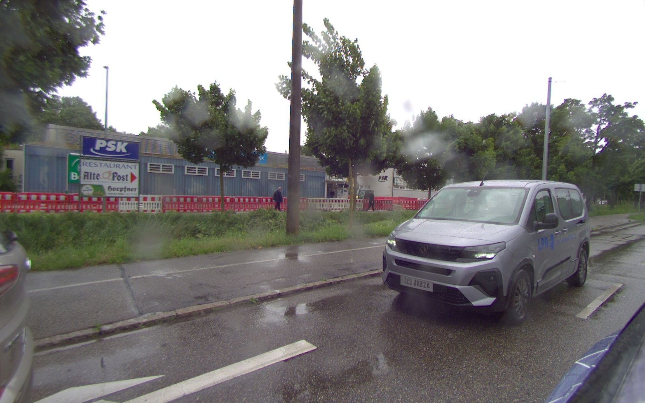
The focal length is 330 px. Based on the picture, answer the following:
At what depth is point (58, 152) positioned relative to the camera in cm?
2462

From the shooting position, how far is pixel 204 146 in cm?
1565

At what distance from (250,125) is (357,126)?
640 cm

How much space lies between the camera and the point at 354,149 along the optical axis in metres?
12.2

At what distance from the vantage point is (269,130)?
17840 millimetres

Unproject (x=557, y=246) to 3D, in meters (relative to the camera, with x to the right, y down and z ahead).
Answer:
(3.41, 0.67, 4.76)

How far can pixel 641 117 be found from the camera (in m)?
33.0

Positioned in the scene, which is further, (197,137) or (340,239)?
(197,137)

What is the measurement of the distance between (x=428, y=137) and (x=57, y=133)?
27.8 metres

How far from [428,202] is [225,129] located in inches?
470

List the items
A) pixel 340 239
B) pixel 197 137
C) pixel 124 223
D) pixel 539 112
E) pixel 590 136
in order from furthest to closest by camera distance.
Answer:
pixel 539 112, pixel 590 136, pixel 197 137, pixel 124 223, pixel 340 239

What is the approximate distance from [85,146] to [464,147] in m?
17.3

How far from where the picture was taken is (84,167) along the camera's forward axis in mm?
13271

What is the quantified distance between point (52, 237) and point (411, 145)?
24.0 metres

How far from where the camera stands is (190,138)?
1549cm

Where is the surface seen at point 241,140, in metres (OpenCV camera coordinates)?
(-3.68, -2.66, 16.07)

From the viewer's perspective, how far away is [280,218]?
12.2 meters

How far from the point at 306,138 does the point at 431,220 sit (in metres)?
19.2

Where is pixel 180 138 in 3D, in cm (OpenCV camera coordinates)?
(-633, -264, 1538)

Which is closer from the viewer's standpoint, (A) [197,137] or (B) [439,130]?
(A) [197,137]

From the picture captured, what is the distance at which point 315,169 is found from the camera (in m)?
42.1

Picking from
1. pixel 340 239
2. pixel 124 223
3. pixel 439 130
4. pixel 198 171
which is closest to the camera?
pixel 340 239

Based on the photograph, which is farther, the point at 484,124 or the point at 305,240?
the point at 484,124
